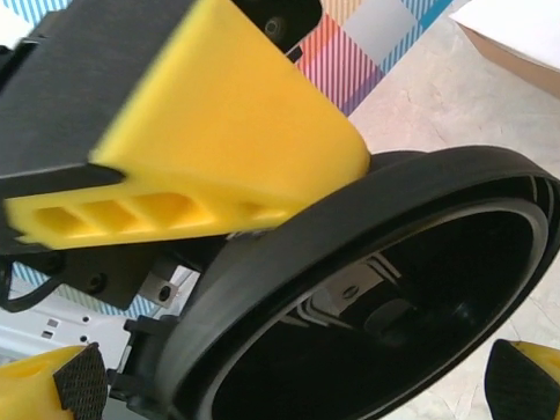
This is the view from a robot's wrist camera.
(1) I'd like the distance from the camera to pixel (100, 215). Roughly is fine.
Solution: Depth: 3 inches.
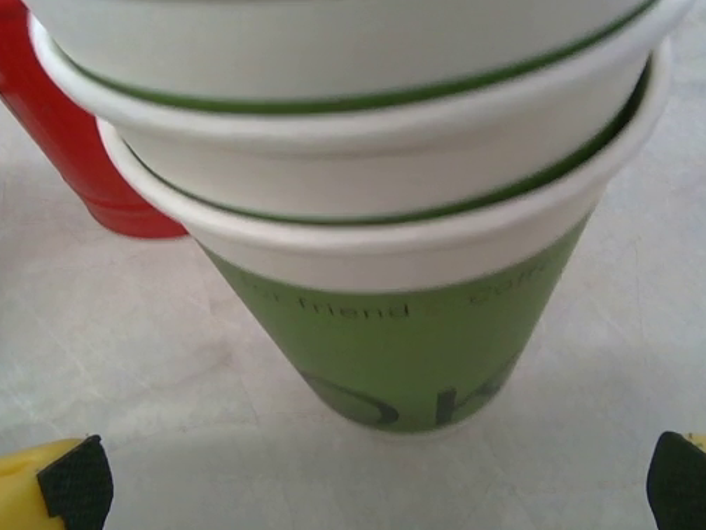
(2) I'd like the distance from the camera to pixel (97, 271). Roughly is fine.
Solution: Depth: 8 inches.
